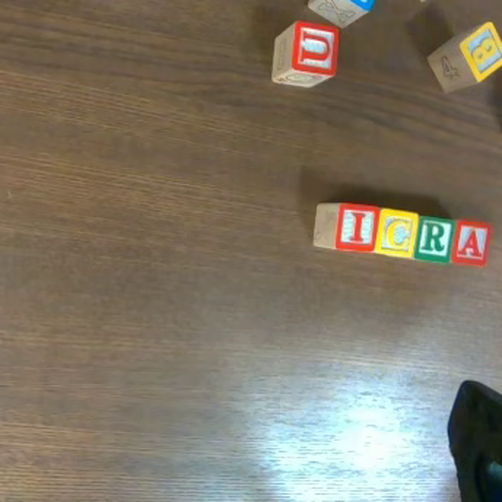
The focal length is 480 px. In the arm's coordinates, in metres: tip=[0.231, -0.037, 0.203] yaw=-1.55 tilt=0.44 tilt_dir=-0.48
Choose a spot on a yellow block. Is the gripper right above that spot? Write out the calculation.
Yellow block: pixel (483, 47)
Going straight down, the gripper lands at: (112, 280)
Gap right in the picture ≈ 0.246 m
Gap up in the picture ≈ 0.157 m
Picture right, in the arm's axes = (cos(yaw), sin(yaw)) = (cos(-1.55), sin(-1.55)) = (0.021, -1.000)
Picture up, in the arm's axes = (-sin(yaw), cos(yaw)) = (1.000, 0.021)
Move = gap right × picture right + gap up × picture up = 0.246 × (0.021, -1.000) + 0.157 × (1.000, 0.021) = (0.162, -0.243) m
New position = tip + move = (0.231, -0.037) + (0.162, -0.243) = (0.393, -0.280) m
Distance to move = √(0.162² + (-0.243)²) = 0.292 m
Lined up (within 0.02 m)? 0.292 ≥ 0.02, so no
